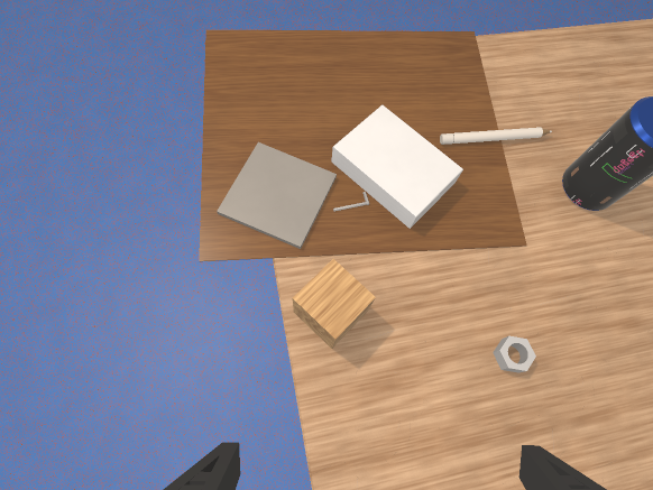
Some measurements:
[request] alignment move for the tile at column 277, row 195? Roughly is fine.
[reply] 8 centimeters left, 7 centimeters up
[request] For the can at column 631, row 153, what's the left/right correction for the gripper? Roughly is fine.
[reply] 27 centimeters right
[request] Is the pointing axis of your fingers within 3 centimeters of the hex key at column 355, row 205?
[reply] no
